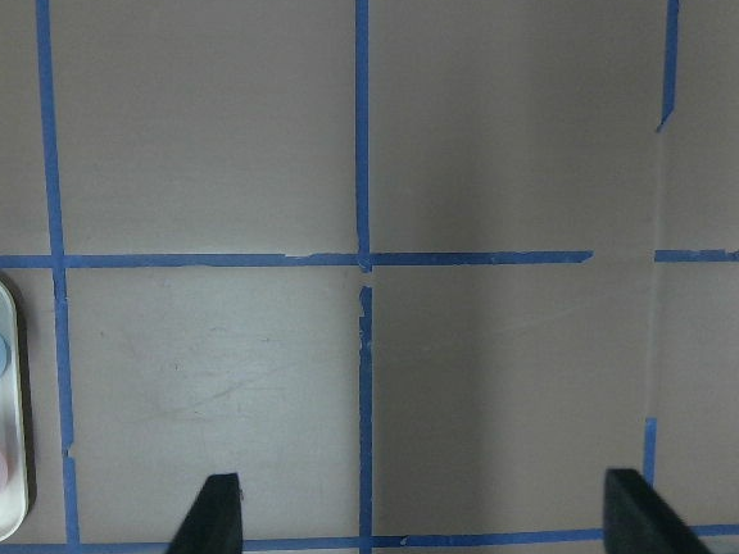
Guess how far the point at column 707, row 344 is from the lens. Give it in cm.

49.4 centimeters

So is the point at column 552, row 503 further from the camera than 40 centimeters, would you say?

yes

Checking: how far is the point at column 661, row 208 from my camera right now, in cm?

47.9 centimeters

